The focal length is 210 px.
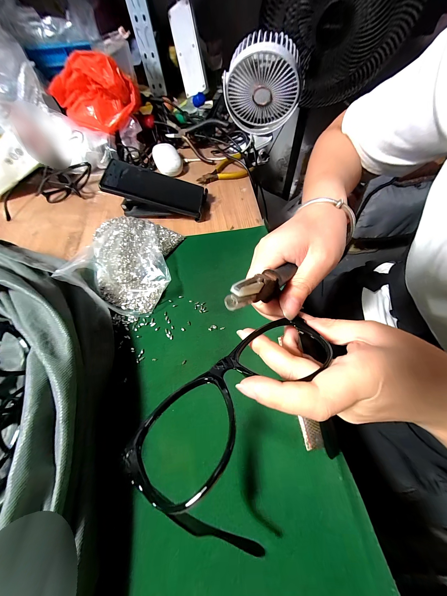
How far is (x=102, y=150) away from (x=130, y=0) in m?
0.412

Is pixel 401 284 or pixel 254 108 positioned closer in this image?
pixel 401 284

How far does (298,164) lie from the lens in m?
1.135

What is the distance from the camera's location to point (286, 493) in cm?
19.7

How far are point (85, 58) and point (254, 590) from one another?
777 mm

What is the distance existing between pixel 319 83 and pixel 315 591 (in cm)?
108.5

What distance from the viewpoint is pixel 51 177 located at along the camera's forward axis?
41.4cm

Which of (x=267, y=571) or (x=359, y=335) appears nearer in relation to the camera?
(x=359, y=335)

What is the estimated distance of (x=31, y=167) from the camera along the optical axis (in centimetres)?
39.9

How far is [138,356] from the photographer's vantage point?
265mm

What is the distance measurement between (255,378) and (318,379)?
3.3 cm

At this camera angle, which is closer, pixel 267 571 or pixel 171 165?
pixel 267 571

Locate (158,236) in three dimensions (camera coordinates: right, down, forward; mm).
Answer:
(-106, -101, 336)

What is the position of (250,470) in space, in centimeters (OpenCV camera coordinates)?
(2.7, 17.2, 20.6)

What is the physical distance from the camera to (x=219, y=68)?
0.717 m

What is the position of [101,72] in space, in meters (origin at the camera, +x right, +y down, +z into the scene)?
(-0.237, -0.440, 0.402)

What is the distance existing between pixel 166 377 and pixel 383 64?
102.4cm

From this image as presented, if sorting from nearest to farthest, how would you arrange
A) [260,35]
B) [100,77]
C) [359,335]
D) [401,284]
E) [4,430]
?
[359,335] → [4,430] → [401,284] → [260,35] → [100,77]

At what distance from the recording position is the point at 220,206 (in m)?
0.396

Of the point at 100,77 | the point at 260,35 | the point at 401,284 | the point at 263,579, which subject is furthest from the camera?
the point at 100,77

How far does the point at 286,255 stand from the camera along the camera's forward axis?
0.500 feet

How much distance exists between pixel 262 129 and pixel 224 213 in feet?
0.949

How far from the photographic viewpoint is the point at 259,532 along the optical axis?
0.596ft
